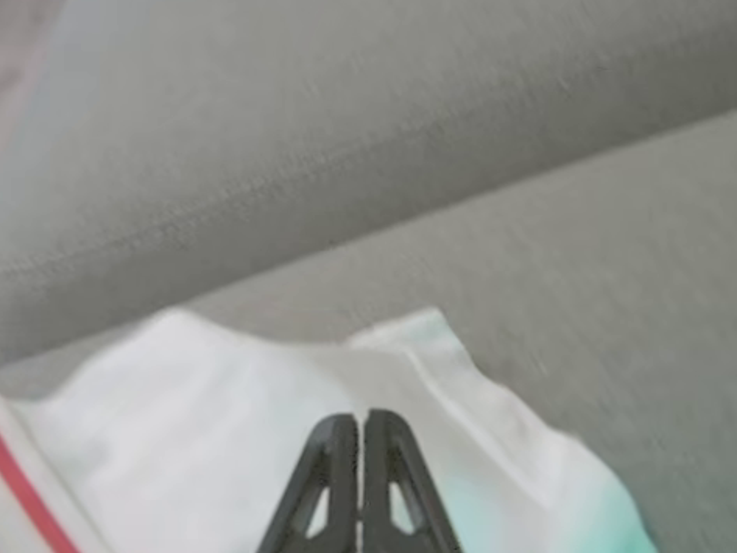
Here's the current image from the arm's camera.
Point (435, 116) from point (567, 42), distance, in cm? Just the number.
7.4
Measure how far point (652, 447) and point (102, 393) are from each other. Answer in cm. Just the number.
11.9
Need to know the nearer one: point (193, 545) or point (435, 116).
point (193, 545)
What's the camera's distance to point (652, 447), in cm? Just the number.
16.5
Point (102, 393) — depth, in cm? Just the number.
15.9
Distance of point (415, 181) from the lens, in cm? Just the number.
40.4
